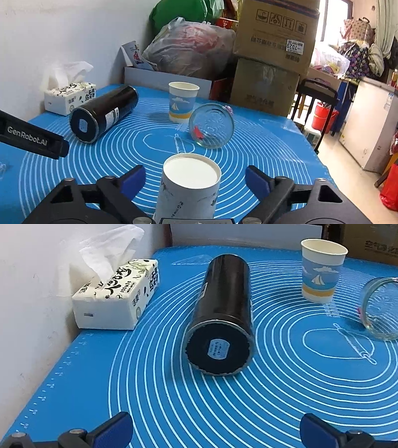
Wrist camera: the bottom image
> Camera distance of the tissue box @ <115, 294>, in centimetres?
Approximately 31.5 centimetres.
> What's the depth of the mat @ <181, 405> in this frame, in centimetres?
Looks like 24.9 centimetres.
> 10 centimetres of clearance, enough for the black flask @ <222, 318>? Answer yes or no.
yes
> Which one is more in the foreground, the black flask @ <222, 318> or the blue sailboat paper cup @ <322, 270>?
The nearer one is the black flask.
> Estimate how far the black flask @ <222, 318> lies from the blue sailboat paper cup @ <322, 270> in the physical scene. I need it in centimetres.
~20.1 centimetres
